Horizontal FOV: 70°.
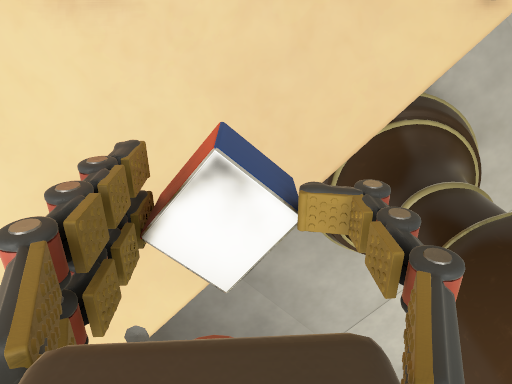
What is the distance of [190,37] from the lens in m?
0.318

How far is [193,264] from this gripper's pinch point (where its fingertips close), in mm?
36

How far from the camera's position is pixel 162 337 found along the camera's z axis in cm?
152.5

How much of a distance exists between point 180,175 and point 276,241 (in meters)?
0.056

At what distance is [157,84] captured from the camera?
0.333 m

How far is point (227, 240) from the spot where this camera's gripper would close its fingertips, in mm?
21

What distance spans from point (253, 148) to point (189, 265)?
65 mm

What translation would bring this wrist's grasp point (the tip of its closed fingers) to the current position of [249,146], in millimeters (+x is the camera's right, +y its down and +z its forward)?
(7, -24, 13)

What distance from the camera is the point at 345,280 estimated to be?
1446 mm

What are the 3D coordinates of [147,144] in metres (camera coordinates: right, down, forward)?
(-0.105, -0.046, 0.356)

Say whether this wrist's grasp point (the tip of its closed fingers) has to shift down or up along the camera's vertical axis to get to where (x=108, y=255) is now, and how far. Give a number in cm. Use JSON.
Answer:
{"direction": "down", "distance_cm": 2.3}

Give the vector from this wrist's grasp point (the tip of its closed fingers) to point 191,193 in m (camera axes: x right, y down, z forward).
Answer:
(-0.017, -0.001, -0.017)

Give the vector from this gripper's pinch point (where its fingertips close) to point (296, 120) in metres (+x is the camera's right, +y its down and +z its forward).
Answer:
(0.049, -0.070, 0.185)

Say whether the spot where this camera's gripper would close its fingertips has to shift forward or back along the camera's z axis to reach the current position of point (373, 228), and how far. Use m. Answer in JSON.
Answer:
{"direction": "back", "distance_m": 0.044}

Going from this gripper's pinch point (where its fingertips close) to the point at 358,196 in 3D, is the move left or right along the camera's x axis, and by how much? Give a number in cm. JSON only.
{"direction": "right", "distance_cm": 5.1}

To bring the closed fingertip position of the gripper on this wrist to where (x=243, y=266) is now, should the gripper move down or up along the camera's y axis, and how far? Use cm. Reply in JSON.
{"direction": "down", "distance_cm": 3.3}

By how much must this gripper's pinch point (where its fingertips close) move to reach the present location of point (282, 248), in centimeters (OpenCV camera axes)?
(10.9, 21.0, 120.0)

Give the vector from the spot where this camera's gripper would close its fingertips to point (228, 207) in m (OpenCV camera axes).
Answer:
(-0.002, 0.005, -0.014)

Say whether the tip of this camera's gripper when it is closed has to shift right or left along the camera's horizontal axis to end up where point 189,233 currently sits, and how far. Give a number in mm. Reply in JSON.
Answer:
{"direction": "left", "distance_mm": 19}

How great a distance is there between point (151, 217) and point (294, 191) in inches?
2.67
